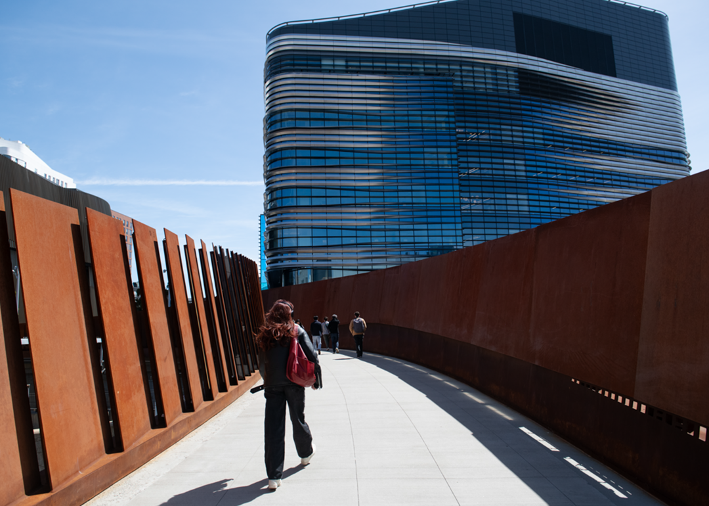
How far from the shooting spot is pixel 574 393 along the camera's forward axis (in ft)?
17.1

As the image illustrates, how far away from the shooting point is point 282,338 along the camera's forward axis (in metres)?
4.45

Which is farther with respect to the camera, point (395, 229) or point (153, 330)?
point (395, 229)

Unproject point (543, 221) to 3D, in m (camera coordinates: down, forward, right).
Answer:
(-4.02, 62.28, 23.94)

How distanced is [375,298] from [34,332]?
14.3 metres

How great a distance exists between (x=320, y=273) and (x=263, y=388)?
160 ft

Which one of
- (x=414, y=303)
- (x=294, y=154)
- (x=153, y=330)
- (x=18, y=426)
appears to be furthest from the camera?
(x=294, y=154)

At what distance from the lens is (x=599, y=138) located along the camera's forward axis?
69000mm

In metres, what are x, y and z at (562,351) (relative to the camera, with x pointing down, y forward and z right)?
(1.09, 5.45, 2.30)

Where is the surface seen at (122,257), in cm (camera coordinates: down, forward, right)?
(5, 518, -244)

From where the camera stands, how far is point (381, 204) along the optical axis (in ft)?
180

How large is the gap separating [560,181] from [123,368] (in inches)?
2643

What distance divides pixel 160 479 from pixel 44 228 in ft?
7.76

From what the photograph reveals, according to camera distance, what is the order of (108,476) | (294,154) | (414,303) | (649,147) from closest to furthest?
1. (108,476)
2. (414,303)
3. (294,154)
4. (649,147)

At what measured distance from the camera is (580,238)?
210 inches

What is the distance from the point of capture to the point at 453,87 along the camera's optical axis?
59.4 meters

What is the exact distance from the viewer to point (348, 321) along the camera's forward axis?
21172 millimetres

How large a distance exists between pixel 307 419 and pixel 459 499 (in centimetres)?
338

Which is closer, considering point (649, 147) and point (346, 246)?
point (346, 246)

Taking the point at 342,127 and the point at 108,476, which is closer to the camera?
the point at 108,476

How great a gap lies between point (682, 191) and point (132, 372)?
5.11 meters

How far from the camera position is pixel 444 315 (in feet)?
34.6

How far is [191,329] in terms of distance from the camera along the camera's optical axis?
276 inches
